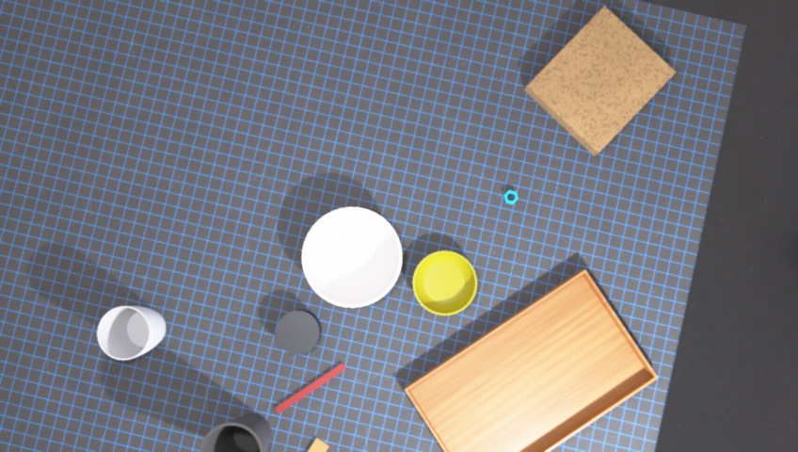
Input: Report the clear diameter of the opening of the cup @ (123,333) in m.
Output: 0.06 metres
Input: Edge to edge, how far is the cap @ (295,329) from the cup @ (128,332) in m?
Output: 0.14 metres
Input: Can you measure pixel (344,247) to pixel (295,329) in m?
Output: 0.12 metres
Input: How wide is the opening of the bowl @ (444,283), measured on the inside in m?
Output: 0.08 metres
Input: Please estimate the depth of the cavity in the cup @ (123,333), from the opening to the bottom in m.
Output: 0.07 metres
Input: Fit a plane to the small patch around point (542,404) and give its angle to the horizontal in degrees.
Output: 0°
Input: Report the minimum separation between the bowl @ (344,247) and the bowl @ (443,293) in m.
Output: 0.02 metres
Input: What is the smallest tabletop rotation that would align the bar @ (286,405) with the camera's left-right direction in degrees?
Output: 34°
